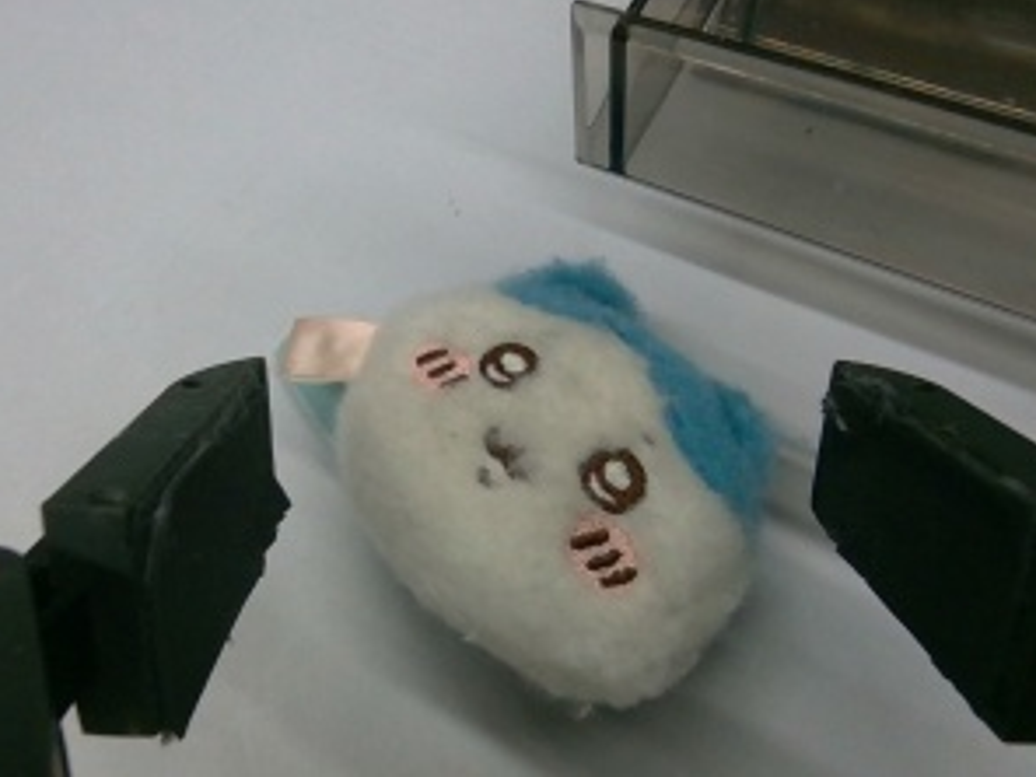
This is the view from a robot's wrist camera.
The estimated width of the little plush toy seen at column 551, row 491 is 63 mm.
